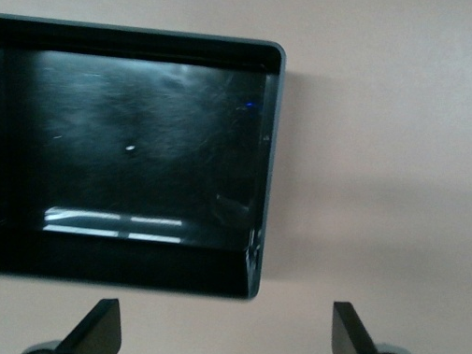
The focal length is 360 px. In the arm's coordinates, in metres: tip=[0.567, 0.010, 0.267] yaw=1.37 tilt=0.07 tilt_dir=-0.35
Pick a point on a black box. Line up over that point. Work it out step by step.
Black box: at (271, 140)
Spot straight below the gripper: (244, 187)
Offset right in the picture ≈ 0.027 m
Offset up in the picture ≈ 0.062 m
Picture right, in the arm's axes = (cos(yaw), sin(yaw)) = (cos(1.37), sin(1.37)) = (0.199, 0.980)
Picture up, in the arm's axes = (-sin(yaw), cos(yaw)) = (-0.980, 0.199)
Move = offset right × picture right + offset up × picture up = 0.027 × (0.199, 0.980) + 0.062 × (-0.980, 0.199) = (-0.055, 0.039) m
Goal = tip + move = (0.567, 0.010) + (-0.055, 0.039) = (0.512, 0.049) m
Length of the move = √((-0.055)² + 0.039²) = 0.067 m
Lined up before the move (within 0.02 m)? 0.067 ≥ 0.02, so no
